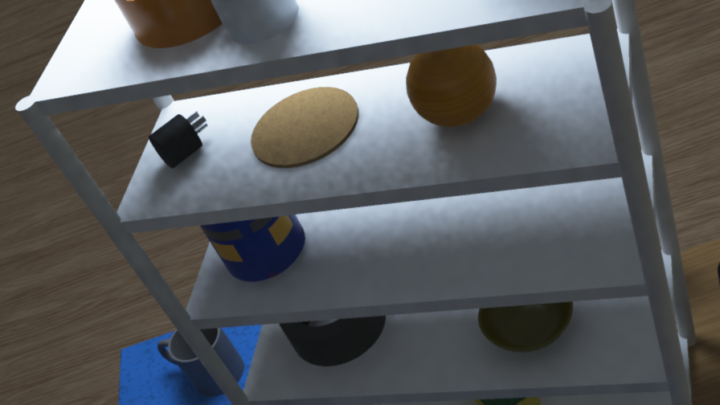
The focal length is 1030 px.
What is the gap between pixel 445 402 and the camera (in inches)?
48.20

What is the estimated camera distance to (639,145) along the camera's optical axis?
76.4 centimetres

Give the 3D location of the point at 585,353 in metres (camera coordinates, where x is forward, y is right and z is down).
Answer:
(1.030, 0.225, 0.151)

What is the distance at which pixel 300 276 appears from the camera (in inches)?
40.34

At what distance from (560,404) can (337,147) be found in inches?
17.97

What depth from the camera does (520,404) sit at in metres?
1.152

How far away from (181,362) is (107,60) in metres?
0.575

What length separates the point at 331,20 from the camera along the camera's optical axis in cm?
77.8

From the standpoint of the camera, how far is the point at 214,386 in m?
1.357

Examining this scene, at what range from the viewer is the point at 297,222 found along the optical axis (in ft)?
3.419

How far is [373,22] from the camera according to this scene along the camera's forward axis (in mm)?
758

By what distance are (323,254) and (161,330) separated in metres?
1.562

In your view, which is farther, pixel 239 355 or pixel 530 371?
pixel 239 355

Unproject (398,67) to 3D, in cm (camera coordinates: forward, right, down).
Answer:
(96.2, 3.6, -12.6)

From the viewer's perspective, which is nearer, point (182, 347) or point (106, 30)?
point (106, 30)

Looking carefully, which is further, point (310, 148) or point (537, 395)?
point (537, 395)

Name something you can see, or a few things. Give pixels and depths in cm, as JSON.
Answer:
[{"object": "coaster", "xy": [304, 127], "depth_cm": 93.8}, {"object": "plug", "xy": [178, 138], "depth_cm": 94.8}]

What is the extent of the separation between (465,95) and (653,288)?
23.1 cm
